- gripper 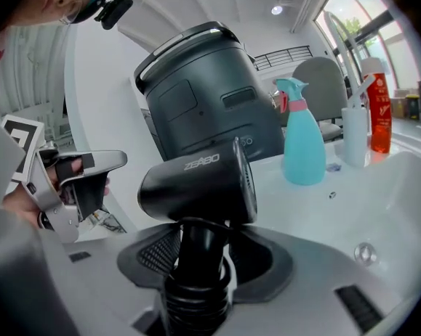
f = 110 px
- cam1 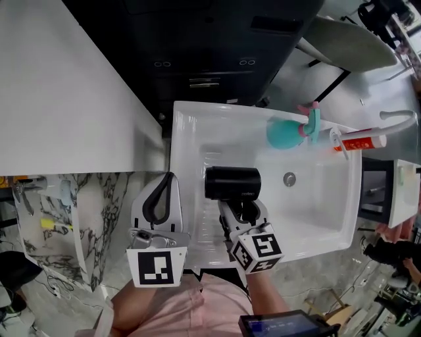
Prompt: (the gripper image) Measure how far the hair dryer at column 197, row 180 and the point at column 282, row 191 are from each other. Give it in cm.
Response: approx. 18.5 cm

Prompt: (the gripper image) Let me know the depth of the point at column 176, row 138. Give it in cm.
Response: approx. 44.0 cm

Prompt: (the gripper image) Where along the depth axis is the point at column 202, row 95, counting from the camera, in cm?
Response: approx. 35.4 cm

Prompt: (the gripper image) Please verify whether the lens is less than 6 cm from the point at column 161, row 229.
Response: no

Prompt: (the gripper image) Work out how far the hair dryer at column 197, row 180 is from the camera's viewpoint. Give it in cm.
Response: approx. 8.4 cm

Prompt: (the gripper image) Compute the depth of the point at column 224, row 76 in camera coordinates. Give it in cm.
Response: approx. 32.2 cm

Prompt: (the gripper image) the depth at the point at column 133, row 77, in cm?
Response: approx. 33.0 cm

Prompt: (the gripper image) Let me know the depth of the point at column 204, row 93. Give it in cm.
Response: approx. 35.2 cm

